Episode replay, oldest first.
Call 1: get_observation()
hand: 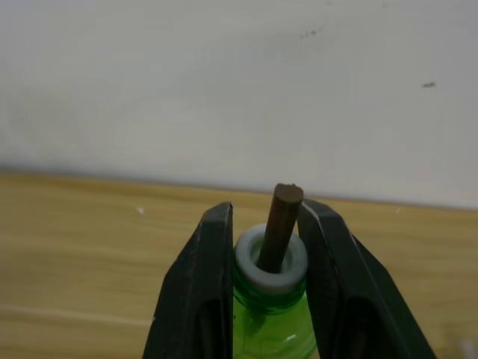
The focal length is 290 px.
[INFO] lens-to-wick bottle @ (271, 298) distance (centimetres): 8.0
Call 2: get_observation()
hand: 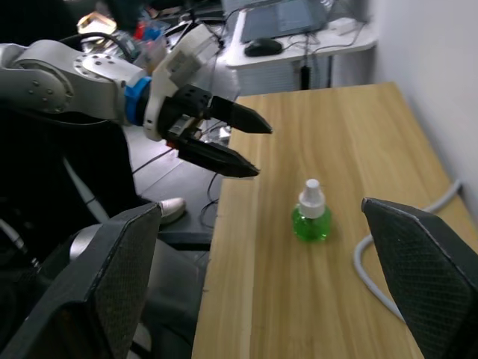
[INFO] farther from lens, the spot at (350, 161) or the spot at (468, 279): spot at (350, 161)
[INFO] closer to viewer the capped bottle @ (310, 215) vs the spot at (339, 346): spot at (339, 346)
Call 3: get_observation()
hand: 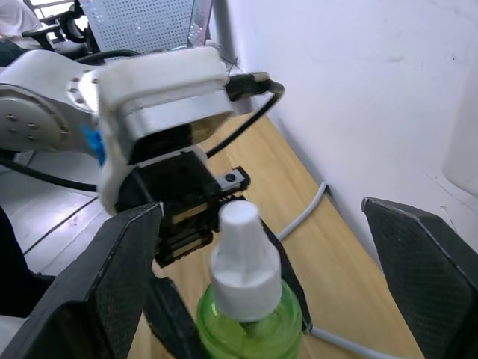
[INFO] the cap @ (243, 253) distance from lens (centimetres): 9.8
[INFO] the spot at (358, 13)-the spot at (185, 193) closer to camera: spot at (185, 193)
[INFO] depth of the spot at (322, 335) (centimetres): 25.6
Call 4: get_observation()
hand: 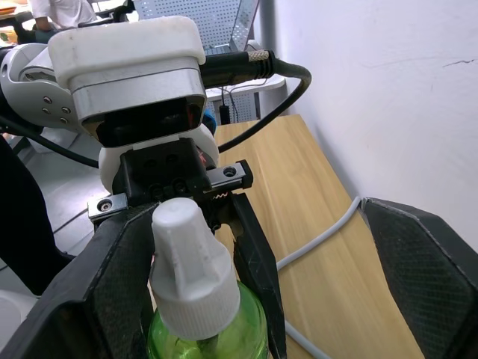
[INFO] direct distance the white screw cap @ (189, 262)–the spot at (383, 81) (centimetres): 31.8
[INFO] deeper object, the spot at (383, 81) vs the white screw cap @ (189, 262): spot at (383, 81)
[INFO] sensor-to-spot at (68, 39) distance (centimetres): 8.6
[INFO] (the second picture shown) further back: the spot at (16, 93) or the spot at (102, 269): spot at (16, 93)
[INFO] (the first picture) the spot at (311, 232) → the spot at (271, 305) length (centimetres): 2.3
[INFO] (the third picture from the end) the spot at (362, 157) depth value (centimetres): 41.5
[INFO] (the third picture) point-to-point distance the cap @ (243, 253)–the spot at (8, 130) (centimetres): 20.0
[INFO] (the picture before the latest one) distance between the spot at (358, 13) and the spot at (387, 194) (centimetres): 18.0
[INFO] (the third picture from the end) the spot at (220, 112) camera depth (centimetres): 31.3
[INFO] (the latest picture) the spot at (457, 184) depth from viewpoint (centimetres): 22.5
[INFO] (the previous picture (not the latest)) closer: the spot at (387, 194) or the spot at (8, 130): spot at (8, 130)
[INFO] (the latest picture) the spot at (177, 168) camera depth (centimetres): 13.1
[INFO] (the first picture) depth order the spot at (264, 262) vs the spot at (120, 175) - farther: spot at (120, 175)
